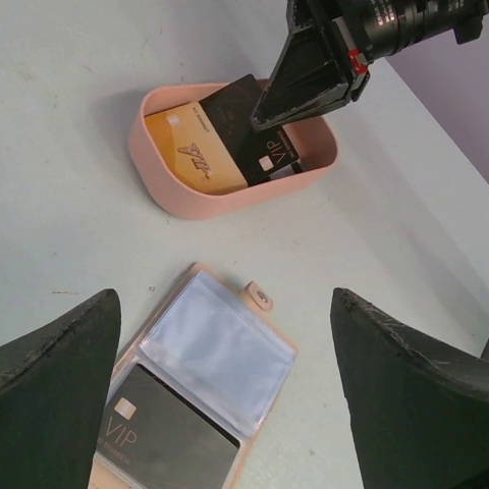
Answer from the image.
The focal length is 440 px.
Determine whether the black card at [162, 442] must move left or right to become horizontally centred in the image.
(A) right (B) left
A
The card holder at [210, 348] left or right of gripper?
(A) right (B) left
B
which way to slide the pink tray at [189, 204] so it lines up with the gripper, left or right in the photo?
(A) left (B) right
B
